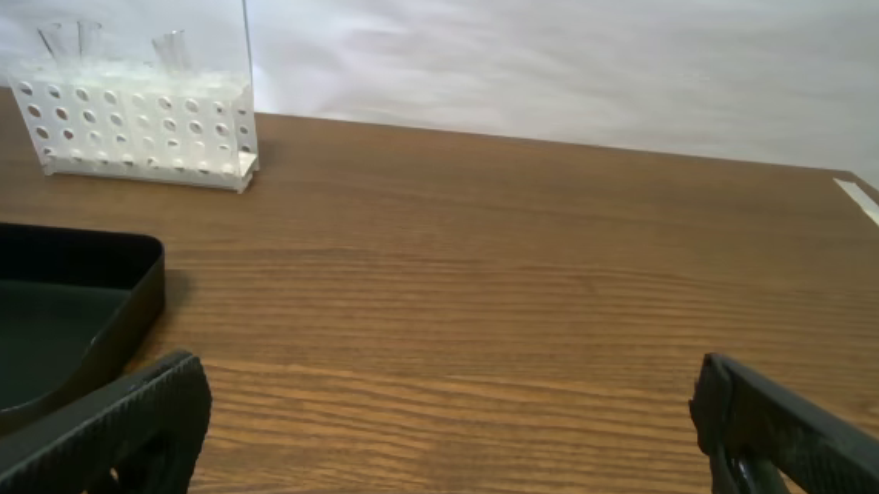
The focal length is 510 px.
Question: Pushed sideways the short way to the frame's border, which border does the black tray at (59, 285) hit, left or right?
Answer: Left.

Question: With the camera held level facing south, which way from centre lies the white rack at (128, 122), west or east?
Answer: East.

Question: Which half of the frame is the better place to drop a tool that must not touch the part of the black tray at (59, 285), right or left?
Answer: Right.

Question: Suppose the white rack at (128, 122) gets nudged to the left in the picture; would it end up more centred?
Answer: No.

